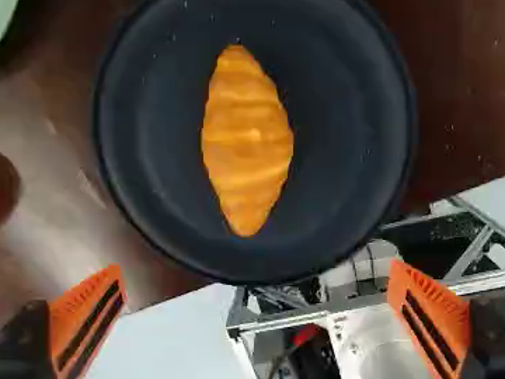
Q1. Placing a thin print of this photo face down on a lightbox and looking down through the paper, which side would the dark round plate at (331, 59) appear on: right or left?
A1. left

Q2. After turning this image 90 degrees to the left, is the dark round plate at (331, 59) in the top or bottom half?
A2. top

